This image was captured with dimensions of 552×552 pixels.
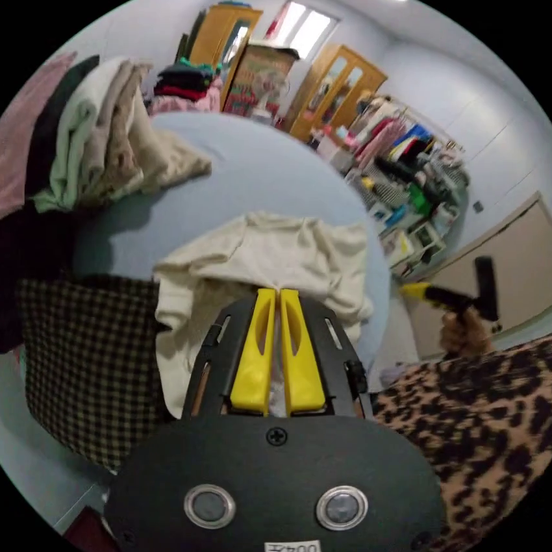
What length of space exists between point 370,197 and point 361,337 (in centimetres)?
161.0

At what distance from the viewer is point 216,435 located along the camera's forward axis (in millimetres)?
41

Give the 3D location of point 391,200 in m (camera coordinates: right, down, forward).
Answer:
(1.178, -0.799, 1.591)

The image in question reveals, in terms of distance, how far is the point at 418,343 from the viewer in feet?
6.644

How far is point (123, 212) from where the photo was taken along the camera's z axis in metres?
0.367

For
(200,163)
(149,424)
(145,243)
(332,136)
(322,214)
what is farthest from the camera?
(332,136)

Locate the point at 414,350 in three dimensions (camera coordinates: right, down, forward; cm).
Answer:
(193.7, 98.7, 199.1)

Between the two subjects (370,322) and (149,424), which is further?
(370,322)

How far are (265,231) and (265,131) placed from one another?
818mm

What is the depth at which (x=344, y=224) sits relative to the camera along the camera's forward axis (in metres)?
0.690

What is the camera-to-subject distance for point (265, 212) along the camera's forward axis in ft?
1.780

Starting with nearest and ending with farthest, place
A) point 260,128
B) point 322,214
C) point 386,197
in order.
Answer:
point 322,214 < point 260,128 < point 386,197

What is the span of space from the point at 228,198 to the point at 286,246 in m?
0.227

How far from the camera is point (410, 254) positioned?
1.818 m

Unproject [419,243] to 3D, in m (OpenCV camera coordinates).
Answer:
(1.706, -0.430, 1.785)

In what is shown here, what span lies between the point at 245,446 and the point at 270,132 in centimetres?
123.2

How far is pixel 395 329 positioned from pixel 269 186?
227.4cm

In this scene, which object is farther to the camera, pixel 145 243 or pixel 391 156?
pixel 391 156

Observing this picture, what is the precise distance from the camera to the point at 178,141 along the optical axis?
1.731 ft

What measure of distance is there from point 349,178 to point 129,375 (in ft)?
7.619

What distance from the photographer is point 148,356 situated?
234 mm

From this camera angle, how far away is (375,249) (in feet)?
2.322

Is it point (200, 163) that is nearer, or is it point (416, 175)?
point (200, 163)
